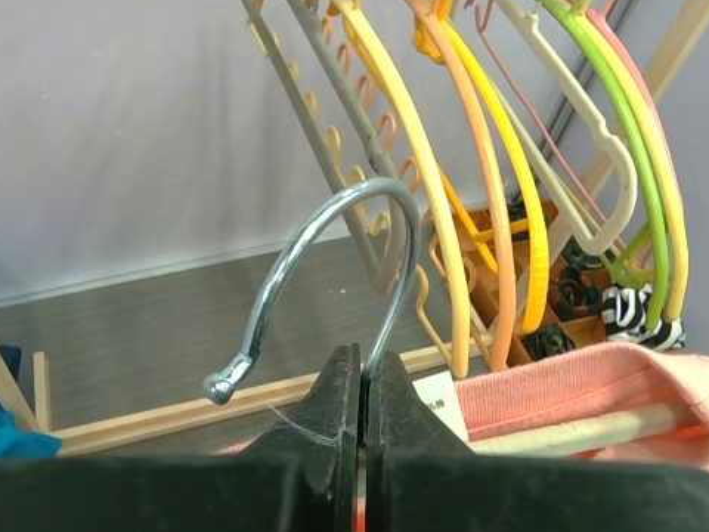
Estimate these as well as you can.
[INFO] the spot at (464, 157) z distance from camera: 996 mm
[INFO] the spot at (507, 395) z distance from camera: 153 mm
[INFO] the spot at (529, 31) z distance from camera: 455 mm
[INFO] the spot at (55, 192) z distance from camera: 718 mm
